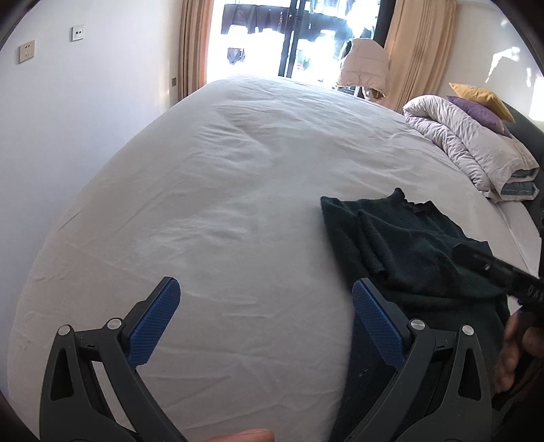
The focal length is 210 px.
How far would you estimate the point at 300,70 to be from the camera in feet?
8.674

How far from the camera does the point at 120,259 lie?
0.569ft

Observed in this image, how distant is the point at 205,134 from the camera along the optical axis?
37.5 cm

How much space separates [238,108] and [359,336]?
56.3 cm

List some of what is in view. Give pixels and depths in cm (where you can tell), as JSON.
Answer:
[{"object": "sweater", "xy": [407, 244], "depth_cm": 23.7}, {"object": "bright balcony door", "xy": [288, 37], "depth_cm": 158.8}, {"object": "folded grey duvet", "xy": [469, 143]}]

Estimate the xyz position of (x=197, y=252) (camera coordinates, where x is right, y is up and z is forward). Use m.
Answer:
(-0.070, -0.034, 0.201)

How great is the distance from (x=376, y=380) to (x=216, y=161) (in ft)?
1.127

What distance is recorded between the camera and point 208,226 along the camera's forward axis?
0.227m

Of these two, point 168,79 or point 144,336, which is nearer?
point 144,336

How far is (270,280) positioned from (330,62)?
3.318 meters

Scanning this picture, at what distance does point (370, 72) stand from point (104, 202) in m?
2.170

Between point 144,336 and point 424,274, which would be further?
point 424,274

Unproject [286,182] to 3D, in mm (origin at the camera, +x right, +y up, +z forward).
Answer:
(30, 53, 311)

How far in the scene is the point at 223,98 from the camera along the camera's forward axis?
56.6 cm

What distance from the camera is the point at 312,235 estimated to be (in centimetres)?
24.4

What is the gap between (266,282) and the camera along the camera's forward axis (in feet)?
0.634

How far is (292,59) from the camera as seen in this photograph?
178.5 cm
